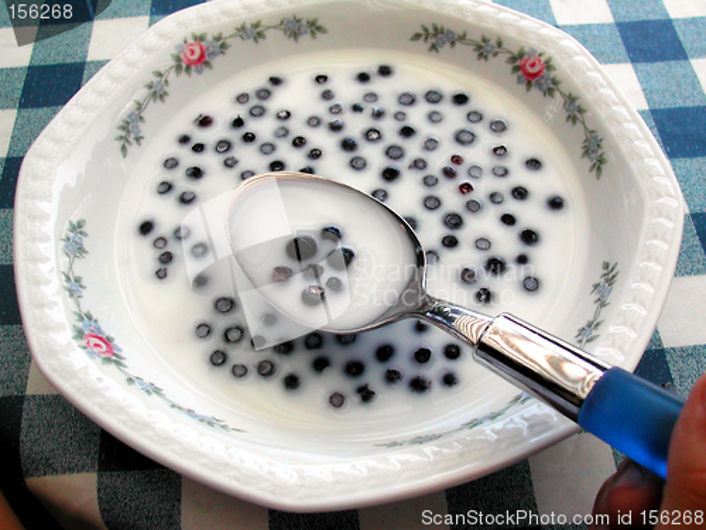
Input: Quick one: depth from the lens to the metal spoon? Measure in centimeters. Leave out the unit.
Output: 22.6
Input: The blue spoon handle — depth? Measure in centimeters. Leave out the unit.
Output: 20.3
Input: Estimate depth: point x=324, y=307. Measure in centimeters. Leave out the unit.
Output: 27.9
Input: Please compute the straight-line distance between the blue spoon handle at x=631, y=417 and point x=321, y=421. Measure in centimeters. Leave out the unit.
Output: 10.4
